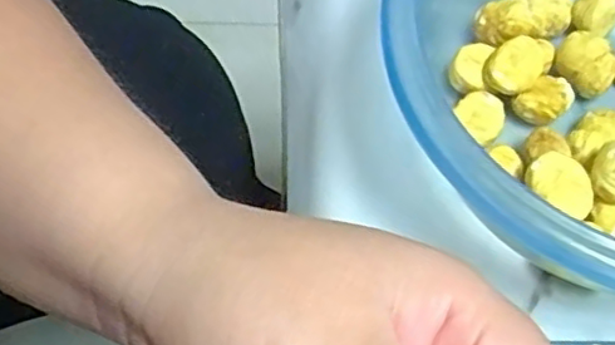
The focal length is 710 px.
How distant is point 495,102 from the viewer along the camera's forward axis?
32.0 centimetres

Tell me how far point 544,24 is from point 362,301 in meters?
0.23

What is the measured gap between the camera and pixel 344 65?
36.1 cm

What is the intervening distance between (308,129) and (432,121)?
0.13 m

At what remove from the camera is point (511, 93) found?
317 mm

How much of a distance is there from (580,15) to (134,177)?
0.24 m

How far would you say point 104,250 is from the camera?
19.0cm

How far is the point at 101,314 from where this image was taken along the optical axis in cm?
20.6

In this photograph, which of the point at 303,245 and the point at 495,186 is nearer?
the point at 303,245

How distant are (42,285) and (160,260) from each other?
58 mm

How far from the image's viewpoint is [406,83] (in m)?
0.25

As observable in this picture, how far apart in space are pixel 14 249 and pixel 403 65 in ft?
0.47

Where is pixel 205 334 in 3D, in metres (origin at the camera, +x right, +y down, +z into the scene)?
(-0.025, 0.039, 0.170)

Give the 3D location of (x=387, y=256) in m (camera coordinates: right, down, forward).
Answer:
(0.021, 0.022, 0.182)

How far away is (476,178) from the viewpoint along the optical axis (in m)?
0.23

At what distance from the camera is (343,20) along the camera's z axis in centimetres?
37.9

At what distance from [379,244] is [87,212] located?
3.13 inches

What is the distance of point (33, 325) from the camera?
72.6cm

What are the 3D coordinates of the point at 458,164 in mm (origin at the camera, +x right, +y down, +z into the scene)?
(50, -2, 237)
